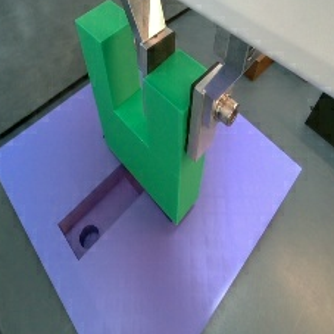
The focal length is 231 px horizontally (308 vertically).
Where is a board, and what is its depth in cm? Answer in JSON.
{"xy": [236, 247], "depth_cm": 19.9}
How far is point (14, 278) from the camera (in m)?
0.235
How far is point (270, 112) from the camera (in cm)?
34.6
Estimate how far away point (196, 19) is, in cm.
44.8
